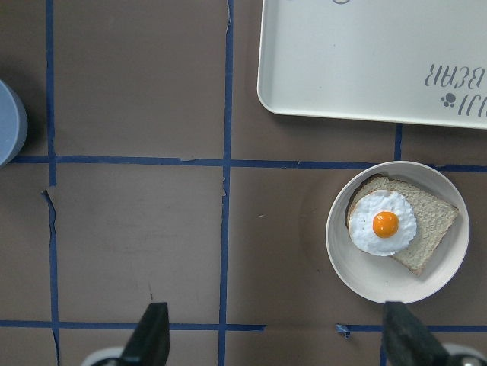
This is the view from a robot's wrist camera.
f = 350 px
Question: Could you work out how far sideways the hand has to go to line up with the plate at pixel (379,278)? Give it in centimeters. Positive means right.
Answer: 17.8

Question: how far sideways is the egg from the tool tip
Give it in centimeters. Positive means right.
Answer: 16.9

Question: Which side would I find the bread on relative to my fingers, left or right?
Answer: right

Question: Does the TCP fall short of the plate at pixel (379,278) after 60 cm along its heading? (Y/N)
Answer: N

Question: Suppose you drive the end effector forward by 20 cm. Would you still come up short of the egg? (Y/N)
Answer: Y

Question: What is the forward (approach-axis) distance from the jaw tips to the bread? Give it in centimeters.
Answer: 32.7

